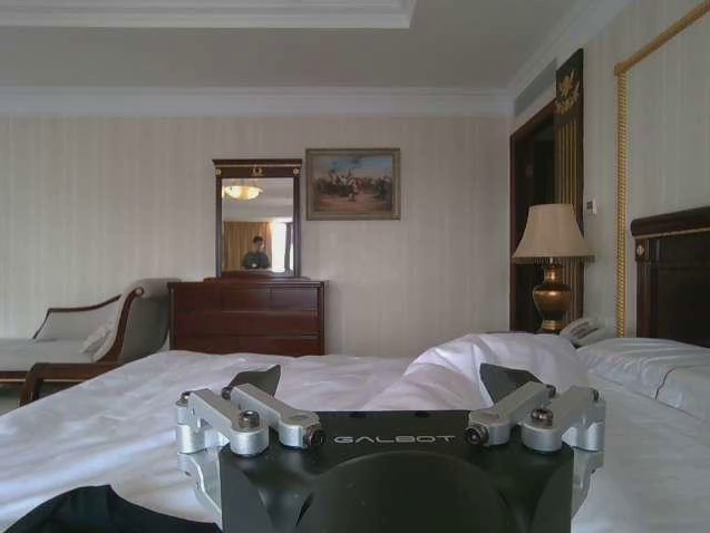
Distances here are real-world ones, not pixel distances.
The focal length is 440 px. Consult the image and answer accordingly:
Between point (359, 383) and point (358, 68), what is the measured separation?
2.74 m

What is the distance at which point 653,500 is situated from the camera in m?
0.73

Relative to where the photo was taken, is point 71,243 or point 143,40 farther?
point 71,243

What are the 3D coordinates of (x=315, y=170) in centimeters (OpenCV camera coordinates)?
(-32.7, -80.8, 370.6)

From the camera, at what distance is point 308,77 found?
3.49 m

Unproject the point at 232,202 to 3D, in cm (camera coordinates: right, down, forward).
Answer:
(-101.8, -53.1, 366.3)

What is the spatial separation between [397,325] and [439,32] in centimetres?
219.6

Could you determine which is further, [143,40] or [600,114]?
[143,40]

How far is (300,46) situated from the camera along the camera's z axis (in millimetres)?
2998

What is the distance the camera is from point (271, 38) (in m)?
2.90

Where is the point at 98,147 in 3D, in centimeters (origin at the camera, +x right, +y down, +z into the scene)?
(-215.6, -99.8, 369.6)

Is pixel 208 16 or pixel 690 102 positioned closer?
pixel 690 102

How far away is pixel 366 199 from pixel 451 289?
1.05 metres

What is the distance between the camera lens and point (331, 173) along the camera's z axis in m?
3.71

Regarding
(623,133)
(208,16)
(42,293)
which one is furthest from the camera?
(42,293)

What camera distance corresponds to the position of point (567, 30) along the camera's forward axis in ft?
8.87

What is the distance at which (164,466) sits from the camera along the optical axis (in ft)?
2.46

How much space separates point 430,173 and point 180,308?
2.27 meters

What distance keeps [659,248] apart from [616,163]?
583mm

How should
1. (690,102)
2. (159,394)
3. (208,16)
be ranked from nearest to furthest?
(159,394) < (690,102) < (208,16)

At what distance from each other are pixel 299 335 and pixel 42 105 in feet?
9.59

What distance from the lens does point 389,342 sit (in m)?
3.71

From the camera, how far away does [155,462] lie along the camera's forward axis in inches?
30.28
